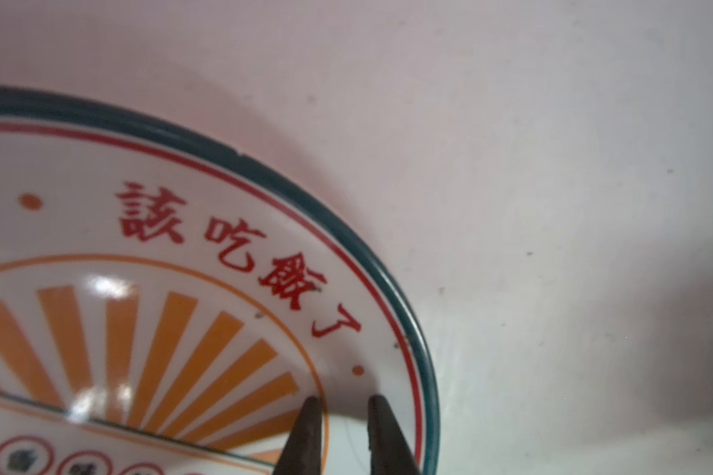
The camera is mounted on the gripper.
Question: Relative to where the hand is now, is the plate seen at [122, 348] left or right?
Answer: From what I can see, left.

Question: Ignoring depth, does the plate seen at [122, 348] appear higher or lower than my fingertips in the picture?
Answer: In the picture, the plate seen at [122, 348] appears higher than the fingertips.

